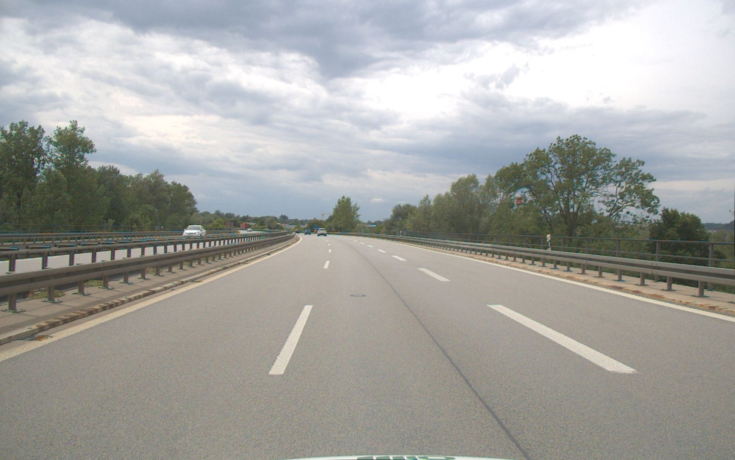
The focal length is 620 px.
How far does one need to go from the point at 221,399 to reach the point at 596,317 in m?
7.03

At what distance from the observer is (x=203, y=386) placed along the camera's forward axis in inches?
232

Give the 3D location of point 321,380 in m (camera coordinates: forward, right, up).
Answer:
(6.16, -0.52, -1.46)

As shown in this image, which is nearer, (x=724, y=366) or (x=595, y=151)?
(x=724, y=366)

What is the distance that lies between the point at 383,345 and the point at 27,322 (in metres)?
5.46

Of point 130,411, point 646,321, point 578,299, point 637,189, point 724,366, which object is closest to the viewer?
point 130,411

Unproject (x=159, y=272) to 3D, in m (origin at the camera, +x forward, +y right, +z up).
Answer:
(18.18, -6.29, -1.28)

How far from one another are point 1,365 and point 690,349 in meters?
8.10

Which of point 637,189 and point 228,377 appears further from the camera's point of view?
point 637,189

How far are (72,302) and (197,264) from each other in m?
11.3

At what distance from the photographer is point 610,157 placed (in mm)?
62816

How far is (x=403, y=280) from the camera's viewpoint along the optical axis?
18028 mm

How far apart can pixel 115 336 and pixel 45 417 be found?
392cm

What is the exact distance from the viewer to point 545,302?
12635 mm

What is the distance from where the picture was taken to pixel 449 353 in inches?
296

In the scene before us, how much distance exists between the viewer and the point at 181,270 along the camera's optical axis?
66.1 feet

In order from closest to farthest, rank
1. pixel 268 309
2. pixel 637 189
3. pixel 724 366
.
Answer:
pixel 724 366
pixel 268 309
pixel 637 189

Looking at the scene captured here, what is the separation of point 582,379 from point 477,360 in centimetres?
126

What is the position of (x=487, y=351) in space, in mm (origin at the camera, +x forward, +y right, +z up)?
(7569, 1395, -1463)

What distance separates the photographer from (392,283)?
17.2 metres

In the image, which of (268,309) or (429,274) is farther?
(429,274)

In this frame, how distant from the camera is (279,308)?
38.4ft

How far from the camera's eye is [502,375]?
21.0 ft
